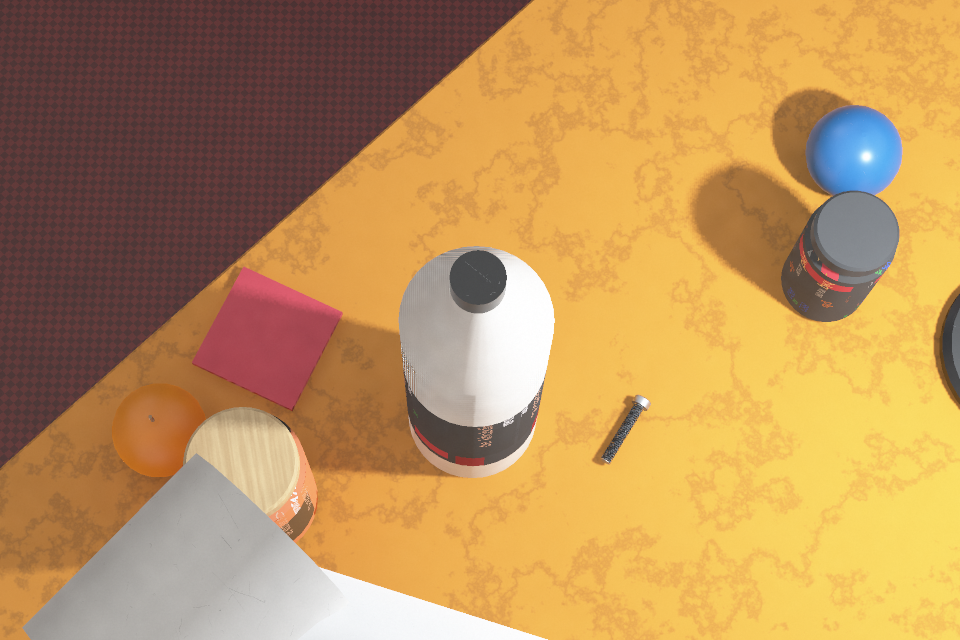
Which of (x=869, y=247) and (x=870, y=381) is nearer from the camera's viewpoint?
(x=869, y=247)

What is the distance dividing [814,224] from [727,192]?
0.14m

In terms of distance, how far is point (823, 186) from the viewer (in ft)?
4.09

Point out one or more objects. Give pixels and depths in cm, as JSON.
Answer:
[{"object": "bolt", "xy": [625, 427], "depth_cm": 122.0}, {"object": "jar", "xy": [840, 256], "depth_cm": 114.6}]

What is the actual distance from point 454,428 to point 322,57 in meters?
1.31

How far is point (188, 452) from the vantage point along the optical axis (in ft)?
3.58

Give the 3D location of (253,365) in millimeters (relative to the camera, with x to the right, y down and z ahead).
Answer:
(-156, 31, 1233)

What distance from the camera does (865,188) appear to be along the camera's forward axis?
123.4cm

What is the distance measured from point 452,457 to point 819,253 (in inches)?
10.70

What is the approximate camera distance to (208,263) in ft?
7.33

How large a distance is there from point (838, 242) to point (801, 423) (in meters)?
0.15

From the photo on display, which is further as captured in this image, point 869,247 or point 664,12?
point 664,12

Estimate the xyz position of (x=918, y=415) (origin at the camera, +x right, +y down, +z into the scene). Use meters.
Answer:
(0.303, 0.066, 1.235)

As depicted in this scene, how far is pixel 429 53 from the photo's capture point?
2.32 meters

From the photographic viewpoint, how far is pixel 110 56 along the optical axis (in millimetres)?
2311

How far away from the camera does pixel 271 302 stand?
1.25m

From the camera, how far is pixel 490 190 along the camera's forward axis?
1278mm

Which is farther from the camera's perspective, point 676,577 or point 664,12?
point 664,12
